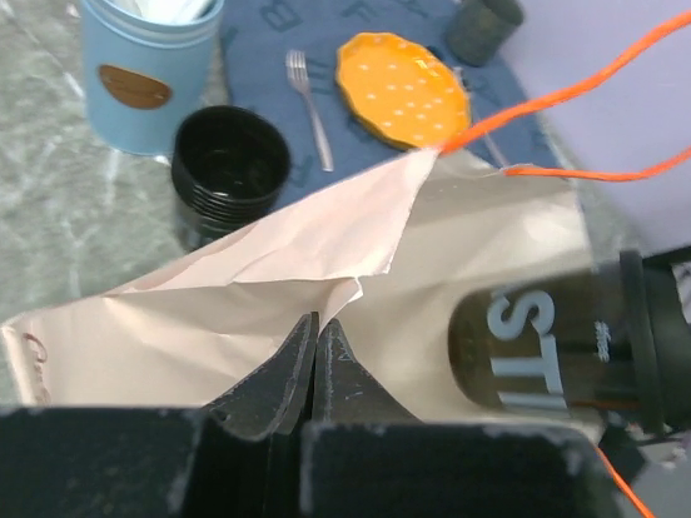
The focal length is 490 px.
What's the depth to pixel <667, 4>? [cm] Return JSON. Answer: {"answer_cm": 66.5}
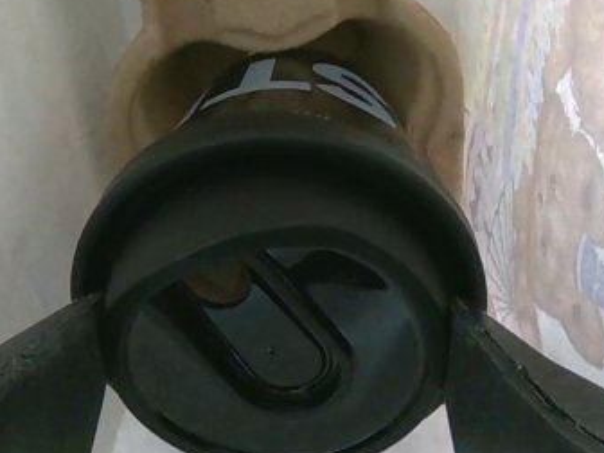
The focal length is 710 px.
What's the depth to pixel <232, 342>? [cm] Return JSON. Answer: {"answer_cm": 14.6}
